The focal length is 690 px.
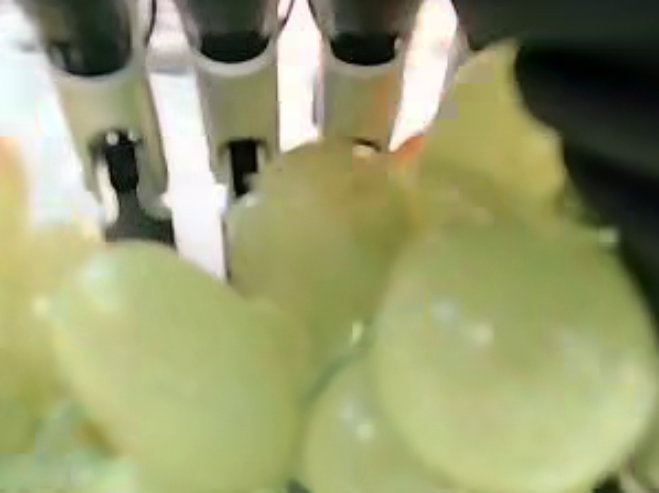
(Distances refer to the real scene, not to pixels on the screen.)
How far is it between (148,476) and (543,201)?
0.196 feet

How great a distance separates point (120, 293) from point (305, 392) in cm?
2.7

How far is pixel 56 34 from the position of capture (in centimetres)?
9.8

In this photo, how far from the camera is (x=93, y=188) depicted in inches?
4.76

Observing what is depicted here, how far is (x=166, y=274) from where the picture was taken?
8.8 cm

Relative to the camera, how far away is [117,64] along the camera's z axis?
10.8cm

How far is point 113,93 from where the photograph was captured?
0.365ft

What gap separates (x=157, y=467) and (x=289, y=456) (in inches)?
0.69

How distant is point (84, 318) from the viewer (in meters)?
0.085

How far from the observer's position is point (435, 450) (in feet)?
0.230

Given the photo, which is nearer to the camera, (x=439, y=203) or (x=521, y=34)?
(x=521, y=34)

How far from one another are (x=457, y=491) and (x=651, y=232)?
1.51 inches

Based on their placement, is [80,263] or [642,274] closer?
[642,274]

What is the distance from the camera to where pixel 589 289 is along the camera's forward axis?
6.4 centimetres

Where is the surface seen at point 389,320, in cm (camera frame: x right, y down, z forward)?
(0.6, 0.8, 7.5)

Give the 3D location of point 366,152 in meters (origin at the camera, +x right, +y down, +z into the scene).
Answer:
(0.005, -0.013, 0.102)
